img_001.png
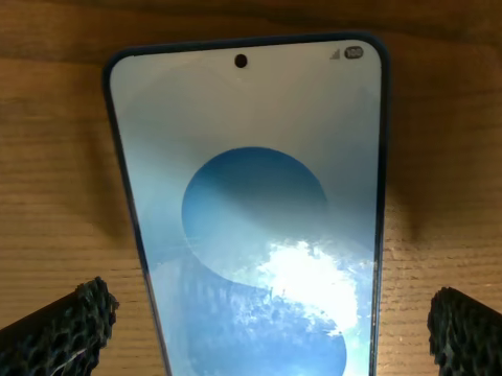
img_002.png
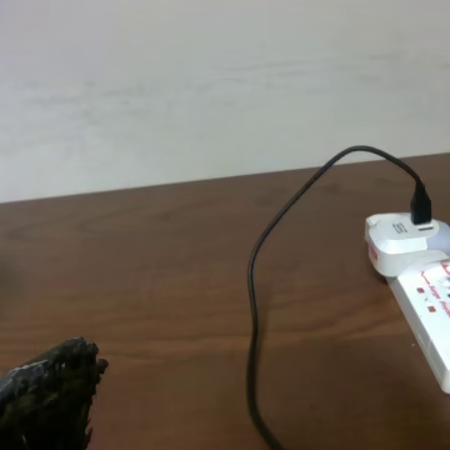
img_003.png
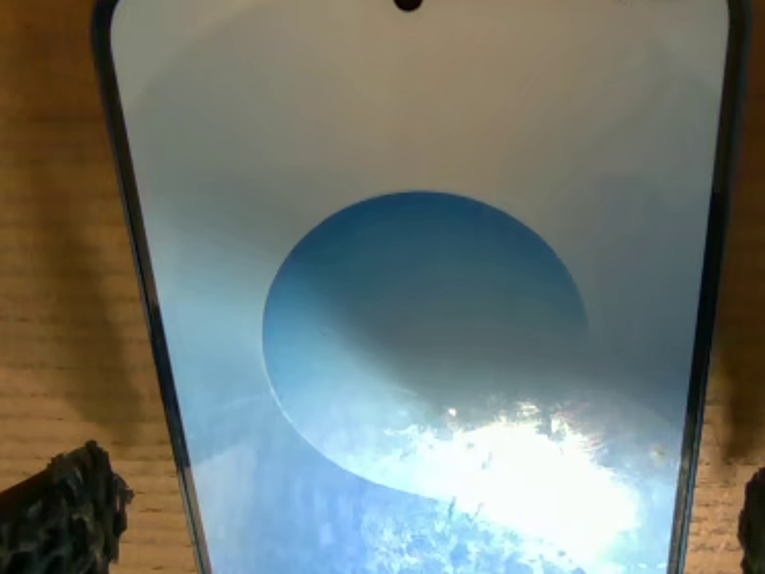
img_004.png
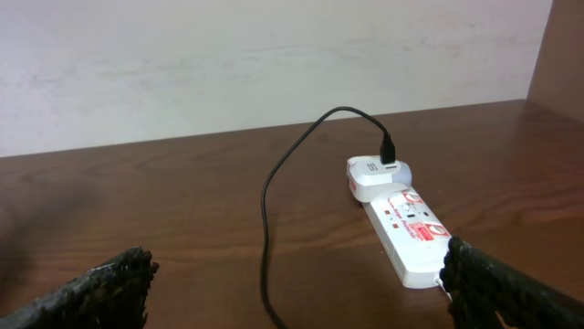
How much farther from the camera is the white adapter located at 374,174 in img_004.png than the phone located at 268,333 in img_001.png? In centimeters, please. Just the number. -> 22.2
